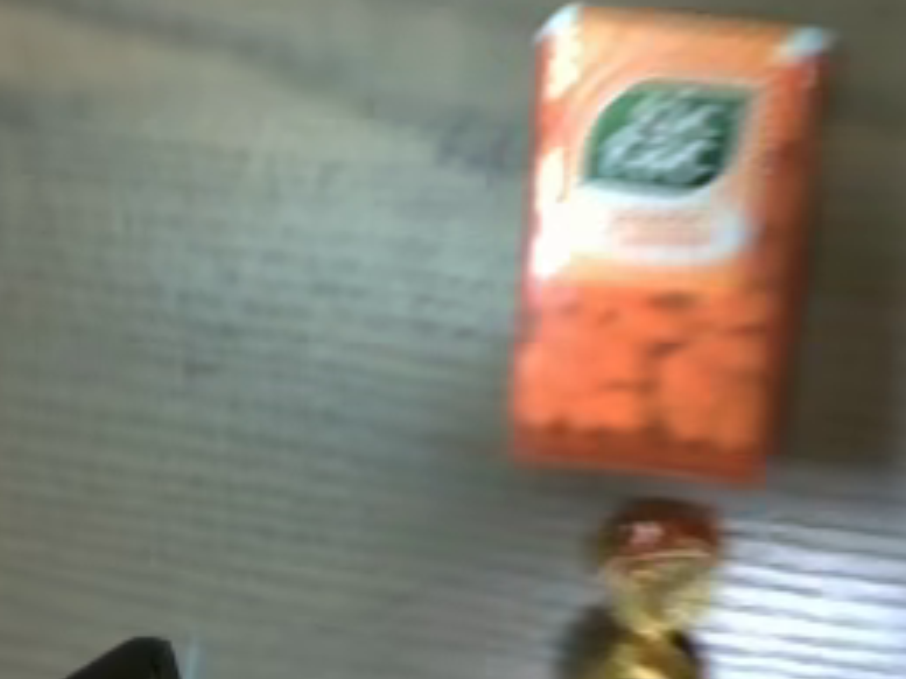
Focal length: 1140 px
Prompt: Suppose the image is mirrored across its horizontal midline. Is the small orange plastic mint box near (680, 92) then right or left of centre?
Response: right

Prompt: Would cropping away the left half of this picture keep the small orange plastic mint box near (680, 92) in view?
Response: yes

